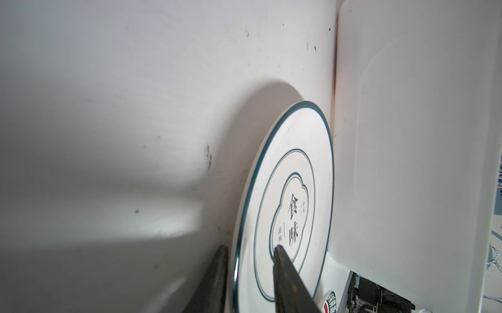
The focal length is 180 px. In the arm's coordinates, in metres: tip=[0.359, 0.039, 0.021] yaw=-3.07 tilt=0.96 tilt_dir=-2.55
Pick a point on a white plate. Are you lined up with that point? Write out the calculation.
White plate: at (286, 201)
Spot straight below the gripper: (245, 253)
Error right in the image ≈ 0.062 m
Error up in the image ≈ 0.011 m
Image right, in the arm's axes = (cos(yaw), sin(yaw)) = (cos(-3.07), sin(-3.07)) = (-0.997, -0.072)
Image up, in the arm's axes = (-sin(yaw), cos(yaw)) = (0.072, -0.997)
Move = error right · image right + error up · image up = 0.062 · (-0.997, -0.072) + 0.011 · (0.072, -0.997) = (-0.061, -0.015) m
Goal = tip + move = (0.359, 0.039) + (-0.061, -0.015) = (0.298, 0.024) m
Length of the move = √((-0.061)² + (-0.015)²) = 0.063 m
Lined up (within 0.02 m)? 0.063 ≥ 0.02, so no
